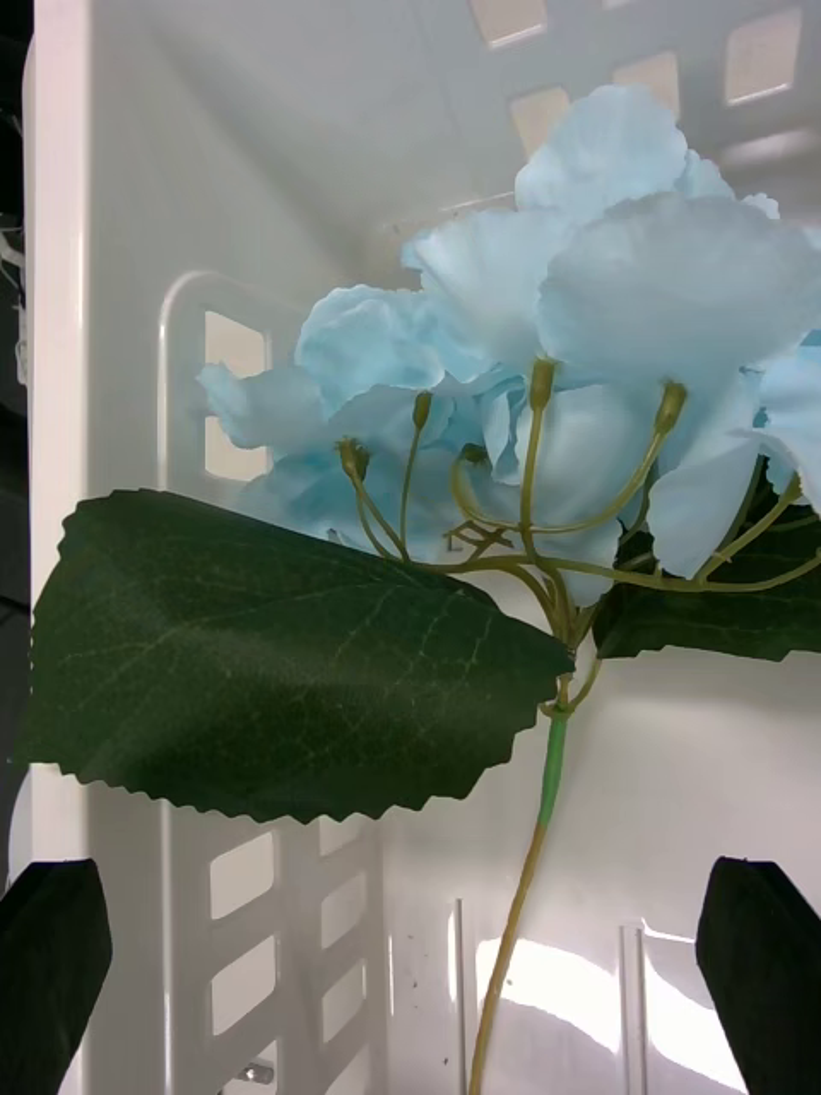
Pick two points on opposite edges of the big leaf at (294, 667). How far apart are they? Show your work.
Real span ≈ 5.0 cm
Edges: (251, 815), (331, 543)
Span in pixels = √((331 − 251)² + (815 − 543)²) = 284 px
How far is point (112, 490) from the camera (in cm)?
13.2
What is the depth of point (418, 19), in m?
0.137
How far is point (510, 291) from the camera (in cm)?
11.0
